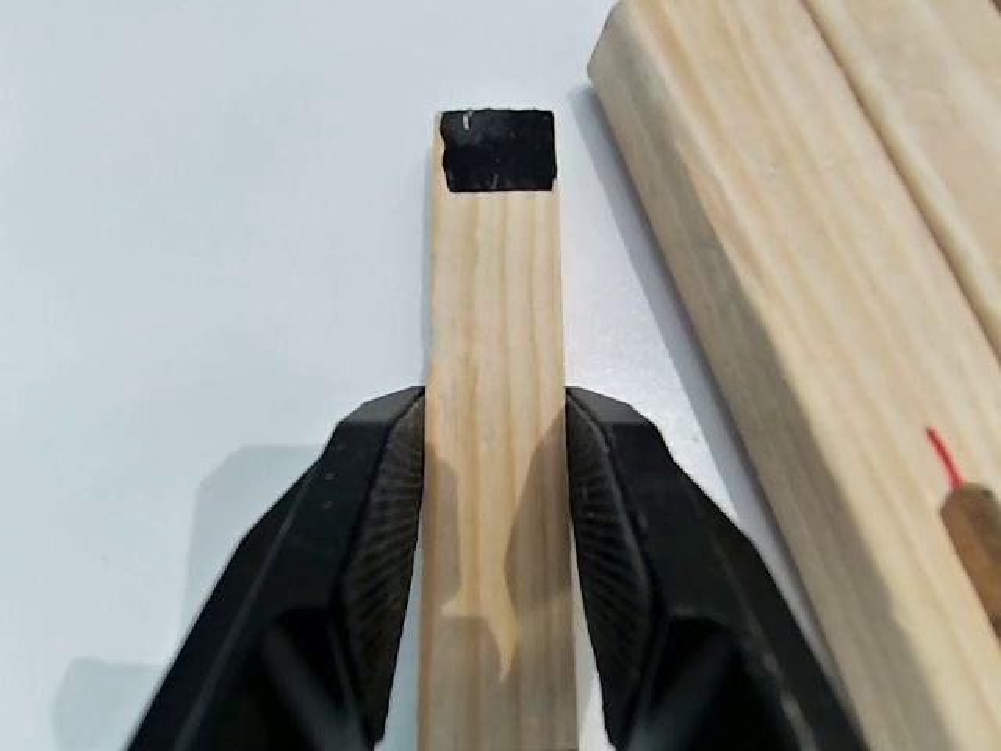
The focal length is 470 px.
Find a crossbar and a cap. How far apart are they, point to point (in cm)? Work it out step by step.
Crossbar: pixel (493, 312), depth ≈ 9.8 cm
Cap: pixel (496, 150), depth ≈ 10.5 cm
Offset across the image ≈ 3.6 cm
Depth offset = 10.5 − 9.8 = 0.7 cm
Straight-line distance = √(offset across the image² + depth offset²) = √(3.6² + 0.7²) = 3.7 cm
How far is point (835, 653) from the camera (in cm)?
9.3
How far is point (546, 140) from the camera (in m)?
0.10
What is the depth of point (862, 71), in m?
0.11
